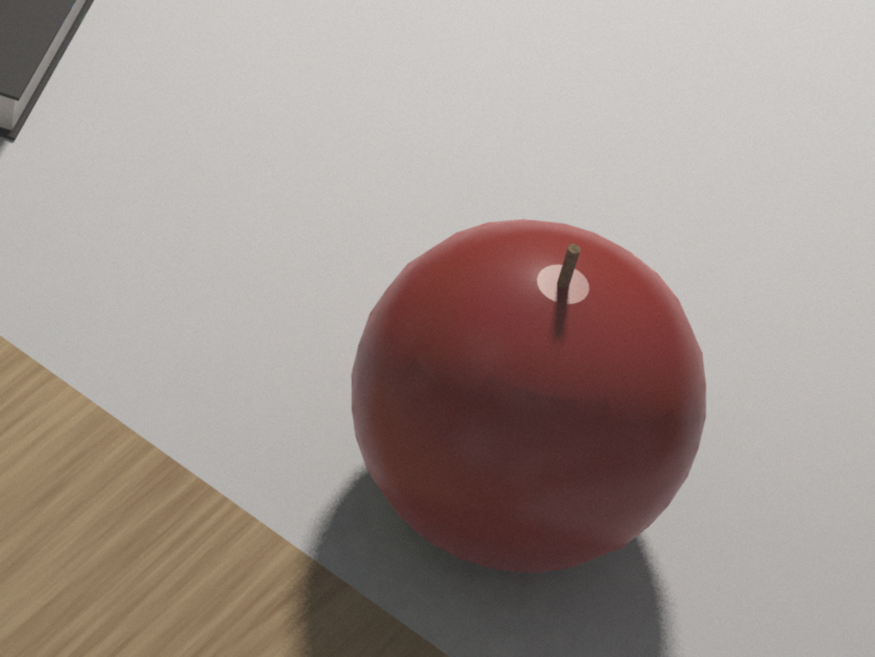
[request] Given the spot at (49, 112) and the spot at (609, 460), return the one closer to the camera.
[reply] spot at (609, 460)
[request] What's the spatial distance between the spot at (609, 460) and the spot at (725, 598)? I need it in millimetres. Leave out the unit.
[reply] 63
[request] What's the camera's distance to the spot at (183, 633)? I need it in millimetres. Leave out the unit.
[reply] 568
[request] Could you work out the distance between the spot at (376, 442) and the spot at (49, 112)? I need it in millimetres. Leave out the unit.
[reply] 142
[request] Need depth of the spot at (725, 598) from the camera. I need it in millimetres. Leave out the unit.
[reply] 600
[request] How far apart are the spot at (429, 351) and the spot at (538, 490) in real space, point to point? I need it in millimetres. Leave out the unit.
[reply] 34
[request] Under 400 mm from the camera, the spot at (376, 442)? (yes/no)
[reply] no
